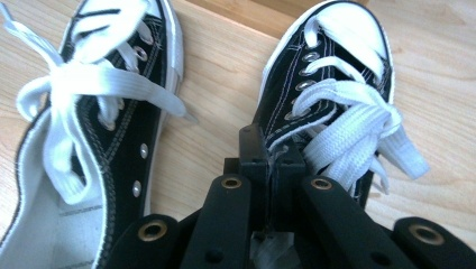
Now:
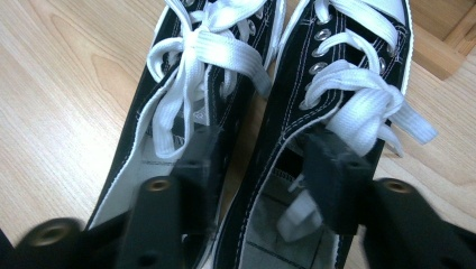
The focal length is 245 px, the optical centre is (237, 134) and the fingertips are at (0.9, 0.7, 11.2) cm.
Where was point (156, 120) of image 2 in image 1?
[48, 165]
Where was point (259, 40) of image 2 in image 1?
[154, 64]
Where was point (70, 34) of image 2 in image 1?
out of view
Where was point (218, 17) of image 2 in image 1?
[89, 48]
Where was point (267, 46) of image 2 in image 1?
[165, 67]
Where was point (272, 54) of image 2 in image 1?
[175, 74]
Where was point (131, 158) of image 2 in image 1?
[24, 214]
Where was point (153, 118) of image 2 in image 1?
[43, 163]
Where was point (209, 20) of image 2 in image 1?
[81, 53]
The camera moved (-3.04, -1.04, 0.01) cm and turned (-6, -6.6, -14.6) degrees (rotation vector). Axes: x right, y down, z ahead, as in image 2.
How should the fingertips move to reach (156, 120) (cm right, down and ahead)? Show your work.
Match in image 1: (48, 165)
Lens distortion: small
Corrected for the turn = (48, 165) rotated by (6, 6.6, 14.6) degrees = (91, 97)
Parallax in x = 91 − 156 = -65 px
Pixels from centre = 91 − 237 = -146 px
Depth = (focal length × move right − pixels from centre × move ahead) / parallax = (245 × (-3.04) − (-146) × 0.01) / (-65) = (-744.8 − (-1.46)) / (-65) = -743.34 / (-65) = 11.4 cm
Right of the camera = (x − centre x) × depth / focal length = (156 − 237) × 11.4 / 245 = -3.8 cm
Down from the camera = (y − centre y) × depth / focal length = (120 − 134) × 11.4 / 245 = -0.7 cm
From the fingertips = (right, down, depth) − fingertips = (-3.8, -0.7, 11.4) − (0.9, 0.7, 11.2) = (-4.7, -1.4, 0.2) cm
Between the fingers? maybe
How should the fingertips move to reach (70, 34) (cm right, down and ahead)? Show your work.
Match in image 1: out of view, so can't triangulate
Estimated depth ≈ 20.9 cm
Right of the camera ≈ -14.5 cm
Down from the camera ≈ -8.7 cm
From the fingertips = (right, down, depth) − fingertips = (-14.5, -8.7, 20.9) − (0.9, 0.7, 11.2) = (-15.4, -9.4, 9.7) cm
Between the fingers? no
